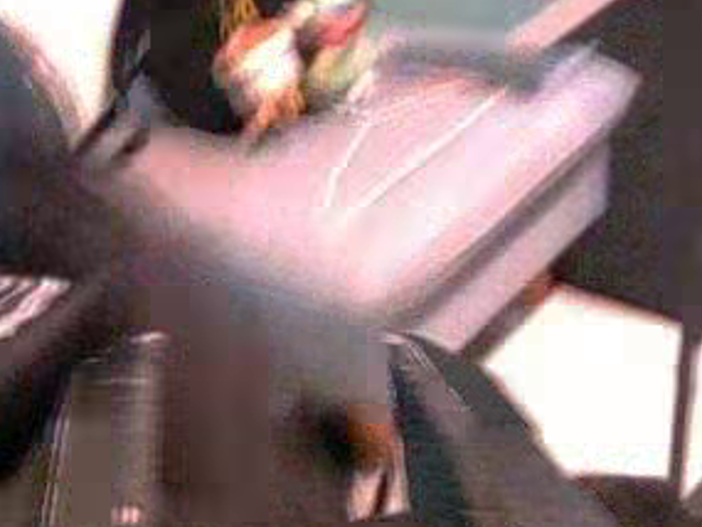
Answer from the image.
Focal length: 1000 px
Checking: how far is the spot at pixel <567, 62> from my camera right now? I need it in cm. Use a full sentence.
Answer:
The spot at pixel <567, 62> lies at roughly 105.4 cm from the camera.
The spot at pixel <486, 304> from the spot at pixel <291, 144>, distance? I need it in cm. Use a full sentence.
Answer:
Going straight from the spot at pixel <486, 304> to the spot at pixel <291, 144> covers 26.3 cm.
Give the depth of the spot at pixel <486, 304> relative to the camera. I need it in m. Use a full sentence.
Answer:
The range from the camera to the spot at pixel <486, 304> is 0.959 m.
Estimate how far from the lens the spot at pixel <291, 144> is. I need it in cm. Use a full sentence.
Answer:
The spot at pixel <291, 144> is at a depth of 105.3 cm.
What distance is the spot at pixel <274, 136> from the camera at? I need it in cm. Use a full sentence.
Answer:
The camera sees the spot at pixel <274, 136> at a depth of 106.7 cm.
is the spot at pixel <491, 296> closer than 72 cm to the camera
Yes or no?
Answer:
no
